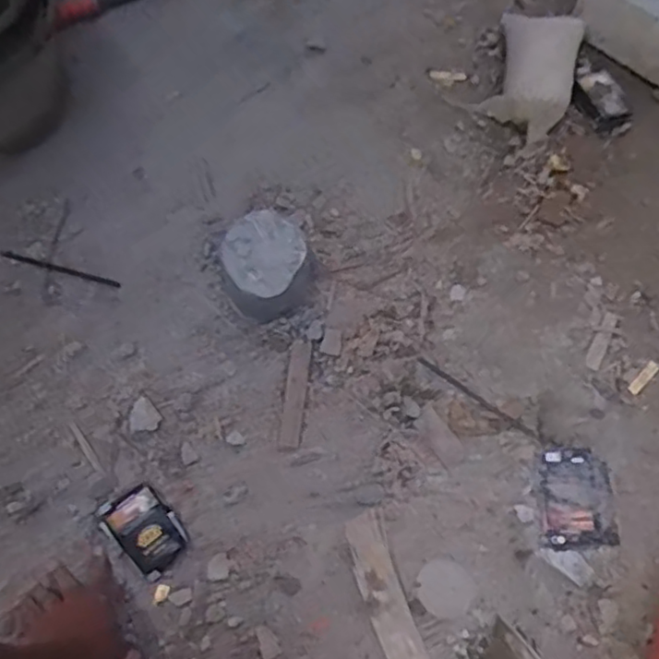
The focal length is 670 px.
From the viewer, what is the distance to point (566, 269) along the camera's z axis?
972 mm

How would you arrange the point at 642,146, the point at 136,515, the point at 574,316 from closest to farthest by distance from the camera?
the point at 136,515
the point at 574,316
the point at 642,146

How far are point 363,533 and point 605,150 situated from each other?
0.700 meters

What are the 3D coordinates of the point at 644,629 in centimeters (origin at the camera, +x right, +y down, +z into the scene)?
(37.3, 35.5, 79.3)

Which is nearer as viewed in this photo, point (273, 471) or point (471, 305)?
point (273, 471)

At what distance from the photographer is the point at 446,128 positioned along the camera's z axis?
108.5cm

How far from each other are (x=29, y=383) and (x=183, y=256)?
0.889ft

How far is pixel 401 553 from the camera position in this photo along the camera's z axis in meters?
0.818

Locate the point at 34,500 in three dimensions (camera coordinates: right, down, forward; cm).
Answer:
(-36.5, 21.2, 82.9)

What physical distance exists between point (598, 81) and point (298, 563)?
87.1cm

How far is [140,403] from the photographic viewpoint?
86.3 centimetres

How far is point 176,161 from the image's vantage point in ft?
3.348

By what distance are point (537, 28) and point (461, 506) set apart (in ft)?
2.605

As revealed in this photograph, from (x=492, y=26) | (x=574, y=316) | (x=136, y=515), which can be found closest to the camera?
(x=136, y=515)

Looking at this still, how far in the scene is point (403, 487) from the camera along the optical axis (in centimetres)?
84.4

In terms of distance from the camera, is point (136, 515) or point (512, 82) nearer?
point (136, 515)

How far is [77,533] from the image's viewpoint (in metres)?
0.818

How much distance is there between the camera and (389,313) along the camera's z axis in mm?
932

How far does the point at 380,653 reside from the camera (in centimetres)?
77.5

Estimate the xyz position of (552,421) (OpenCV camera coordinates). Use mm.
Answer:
(293, 121, 879)

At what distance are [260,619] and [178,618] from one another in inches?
3.80

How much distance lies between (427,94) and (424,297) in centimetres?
37.4

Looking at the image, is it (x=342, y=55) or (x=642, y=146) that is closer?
(x=642, y=146)
